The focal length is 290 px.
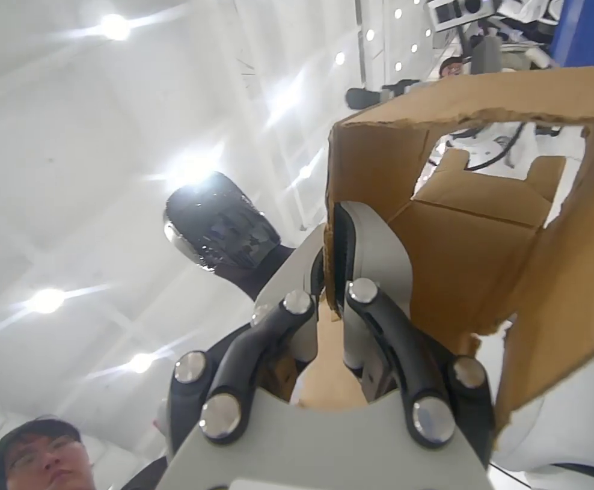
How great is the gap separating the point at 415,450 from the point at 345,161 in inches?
3.74

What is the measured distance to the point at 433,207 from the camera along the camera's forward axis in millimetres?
172

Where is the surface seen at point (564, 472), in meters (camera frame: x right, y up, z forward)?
(0.393, -0.341, 0.382)

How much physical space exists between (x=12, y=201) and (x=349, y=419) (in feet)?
10.446

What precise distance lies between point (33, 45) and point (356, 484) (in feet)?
10.424

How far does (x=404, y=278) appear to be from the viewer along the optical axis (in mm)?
91

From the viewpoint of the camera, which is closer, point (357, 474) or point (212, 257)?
point (357, 474)

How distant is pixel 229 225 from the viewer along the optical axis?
0.564 metres

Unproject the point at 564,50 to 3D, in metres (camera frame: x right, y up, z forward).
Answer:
(1.016, 0.733, 0.902)

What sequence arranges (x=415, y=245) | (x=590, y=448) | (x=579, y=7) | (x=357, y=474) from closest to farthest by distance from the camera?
(x=357, y=474) → (x=415, y=245) → (x=590, y=448) → (x=579, y=7)

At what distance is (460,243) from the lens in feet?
0.520

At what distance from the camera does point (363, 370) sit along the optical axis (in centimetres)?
9.1

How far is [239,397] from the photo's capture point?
2.63 inches

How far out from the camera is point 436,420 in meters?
0.055

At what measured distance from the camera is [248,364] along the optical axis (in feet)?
0.244

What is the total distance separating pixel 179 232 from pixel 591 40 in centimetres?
142.8

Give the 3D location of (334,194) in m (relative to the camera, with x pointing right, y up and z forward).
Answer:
(0.017, 0.020, 0.115)

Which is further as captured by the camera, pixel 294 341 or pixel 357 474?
pixel 294 341

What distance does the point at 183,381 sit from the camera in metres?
0.073

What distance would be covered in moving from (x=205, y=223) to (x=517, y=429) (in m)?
0.584

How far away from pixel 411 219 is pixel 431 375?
0.128 metres

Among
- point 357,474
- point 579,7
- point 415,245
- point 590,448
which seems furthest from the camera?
point 579,7

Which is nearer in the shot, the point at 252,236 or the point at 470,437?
the point at 470,437
